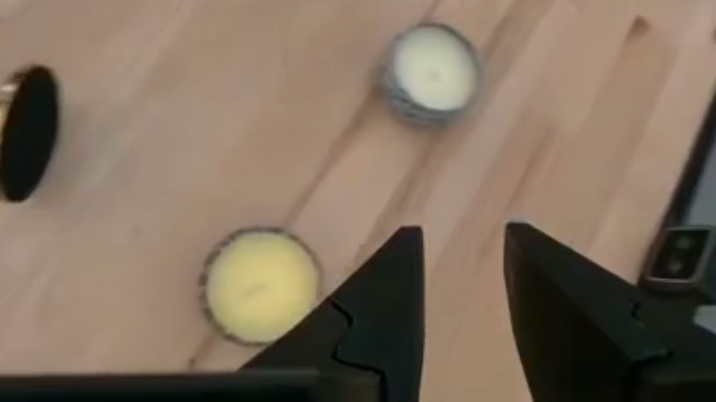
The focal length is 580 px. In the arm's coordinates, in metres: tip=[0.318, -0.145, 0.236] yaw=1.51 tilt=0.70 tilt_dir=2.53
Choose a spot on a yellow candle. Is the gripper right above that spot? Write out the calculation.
Yellow candle: pixel (261, 284)
Where the gripper would land: (265, 267)
Gap right in the image ≈ -0.001 m
Gap up in the image ≈ -0.009 m
Image right, in the arm's axes = (cos(yaw), sin(yaw)) = (cos(1.51), sin(1.51)) = (0.061, 0.998)
Image up, in the arm's axes = (-sin(yaw), cos(yaw)) = (-0.998, 0.061)
Move = gap right × image right + gap up × image up = -0.001 × (0.061, 0.998) + (-0.009) × (-0.998, 0.061) = (0.009, -0.002) m
Goal = tip + move = (0.318, -0.145) + (0.009, -0.002) = (0.327, -0.147) m
Distance to move = √(0.009² + (-0.002)²) = 0.009 m
Lined up (within 0.02 m)? 0.009 < 0.02, so yes
